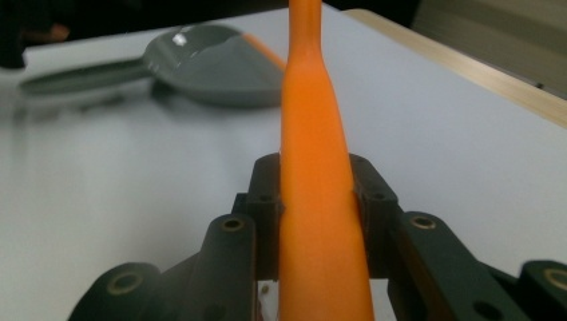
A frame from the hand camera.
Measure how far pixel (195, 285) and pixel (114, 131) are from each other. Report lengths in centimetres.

25.6 cm

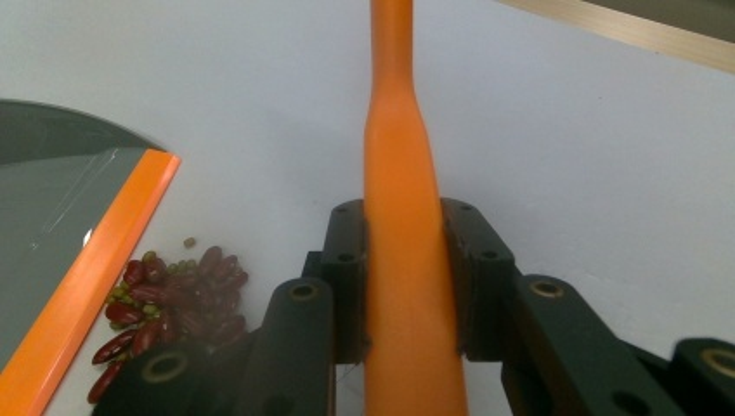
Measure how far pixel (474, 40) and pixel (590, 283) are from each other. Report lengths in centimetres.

19.6 cm

